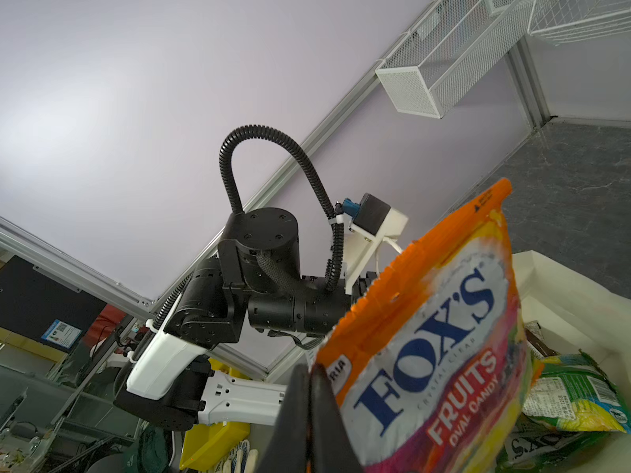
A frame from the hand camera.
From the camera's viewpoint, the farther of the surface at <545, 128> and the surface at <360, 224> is the surface at <545, 128>.
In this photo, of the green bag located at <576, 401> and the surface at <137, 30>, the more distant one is the surface at <137, 30>.
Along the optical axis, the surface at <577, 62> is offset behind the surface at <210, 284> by 25 cm.
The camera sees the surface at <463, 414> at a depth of 12 cm.
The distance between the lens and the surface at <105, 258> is 59 cm.
